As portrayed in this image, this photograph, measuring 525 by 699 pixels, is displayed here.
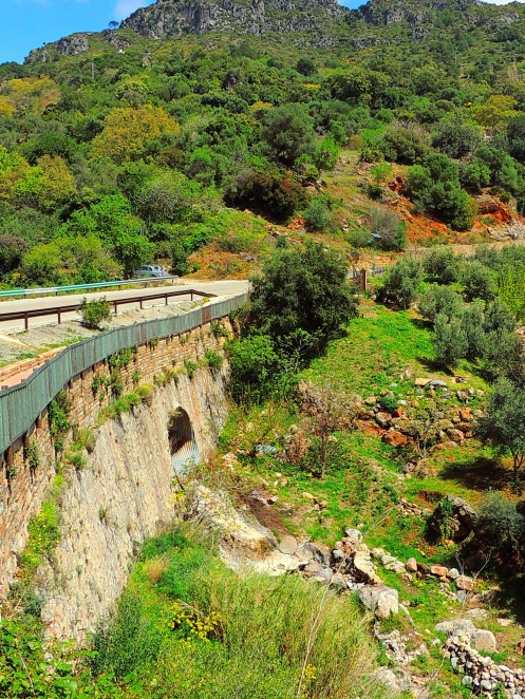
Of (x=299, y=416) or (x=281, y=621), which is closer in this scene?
(x=281, y=621)

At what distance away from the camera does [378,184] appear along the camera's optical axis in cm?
4263

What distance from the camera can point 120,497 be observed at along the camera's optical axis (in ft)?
40.1

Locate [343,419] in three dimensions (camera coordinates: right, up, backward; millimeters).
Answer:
(2874, -2462, -20162)

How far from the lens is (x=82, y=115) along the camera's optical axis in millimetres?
50145

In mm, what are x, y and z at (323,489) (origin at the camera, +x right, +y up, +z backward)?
(1890, -4271, -17561)

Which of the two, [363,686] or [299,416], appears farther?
[299,416]

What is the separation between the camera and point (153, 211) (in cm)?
3373

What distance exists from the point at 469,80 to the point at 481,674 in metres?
83.7

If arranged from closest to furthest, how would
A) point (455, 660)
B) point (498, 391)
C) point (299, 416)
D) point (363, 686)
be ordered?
point (363, 686) → point (455, 660) → point (498, 391) → point (299, 416)

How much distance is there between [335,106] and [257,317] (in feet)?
121

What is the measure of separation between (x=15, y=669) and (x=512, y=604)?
12442 mm

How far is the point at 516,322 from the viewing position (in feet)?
87.1

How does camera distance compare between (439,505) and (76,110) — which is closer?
(439,505)

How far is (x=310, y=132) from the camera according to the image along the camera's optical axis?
43120 mm

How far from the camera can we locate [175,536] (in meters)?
13.7

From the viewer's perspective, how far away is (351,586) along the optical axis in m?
13.1

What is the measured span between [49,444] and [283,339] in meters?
14.5

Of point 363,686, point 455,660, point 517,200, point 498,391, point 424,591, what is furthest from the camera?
point 517,200

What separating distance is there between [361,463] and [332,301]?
7.68 metres

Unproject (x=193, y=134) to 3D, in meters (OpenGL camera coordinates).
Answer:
(-4.87, 15.61, -43.27)

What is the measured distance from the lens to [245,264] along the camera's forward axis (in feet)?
105

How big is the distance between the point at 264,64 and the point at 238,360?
60.7m
